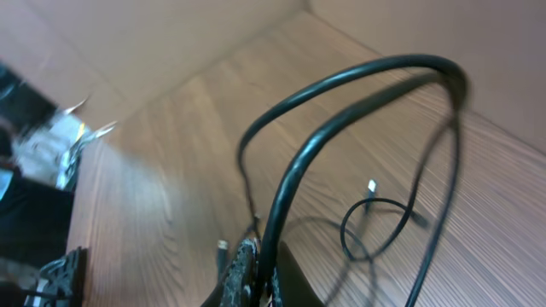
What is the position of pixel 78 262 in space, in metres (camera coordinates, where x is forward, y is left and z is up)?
(0.537, 0.377, -0.216)

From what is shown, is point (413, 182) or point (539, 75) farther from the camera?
point (413, 182)

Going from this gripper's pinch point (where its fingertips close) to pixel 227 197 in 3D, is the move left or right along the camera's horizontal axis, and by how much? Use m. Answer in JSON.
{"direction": "left", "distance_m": 0.081}

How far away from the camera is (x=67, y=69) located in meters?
0.713

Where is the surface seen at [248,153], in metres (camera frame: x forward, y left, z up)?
(0.566, 0.044, -0.004)

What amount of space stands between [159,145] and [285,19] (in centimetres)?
53.6

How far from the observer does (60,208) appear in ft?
3.400

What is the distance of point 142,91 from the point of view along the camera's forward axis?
828 mm

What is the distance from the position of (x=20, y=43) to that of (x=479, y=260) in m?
0.971

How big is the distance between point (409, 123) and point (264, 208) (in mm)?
285

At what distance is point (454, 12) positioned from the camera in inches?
14.69

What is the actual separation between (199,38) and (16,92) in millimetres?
3604

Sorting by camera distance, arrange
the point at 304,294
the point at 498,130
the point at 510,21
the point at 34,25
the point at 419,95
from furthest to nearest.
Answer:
1. the point at 34,25
2. the point at 419,95
3. the point at 498,130
4. the point at 510,21
5. the point at 304,294

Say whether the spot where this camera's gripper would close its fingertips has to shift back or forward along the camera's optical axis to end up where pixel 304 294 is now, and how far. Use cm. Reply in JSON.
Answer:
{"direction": "back", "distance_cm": 3.5}

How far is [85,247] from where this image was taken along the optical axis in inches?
23.09

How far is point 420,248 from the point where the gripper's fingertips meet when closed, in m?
0.330

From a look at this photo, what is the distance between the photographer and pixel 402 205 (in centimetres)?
39.0

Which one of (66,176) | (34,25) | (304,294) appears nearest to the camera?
(304,294)

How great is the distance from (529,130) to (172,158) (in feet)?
2.113

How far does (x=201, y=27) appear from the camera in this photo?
30.76 inches

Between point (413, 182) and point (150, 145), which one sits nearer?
point (413, 182)

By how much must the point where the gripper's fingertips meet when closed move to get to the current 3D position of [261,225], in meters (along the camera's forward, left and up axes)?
(0.361, 0.015, -0.086)

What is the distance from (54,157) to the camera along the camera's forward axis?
110.85 inches

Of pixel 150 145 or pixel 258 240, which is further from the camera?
pixel 150 145

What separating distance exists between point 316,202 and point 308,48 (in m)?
0.444

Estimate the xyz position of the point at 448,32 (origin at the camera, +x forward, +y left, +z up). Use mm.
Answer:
(400, -260, 174)

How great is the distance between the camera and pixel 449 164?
399 millimetres
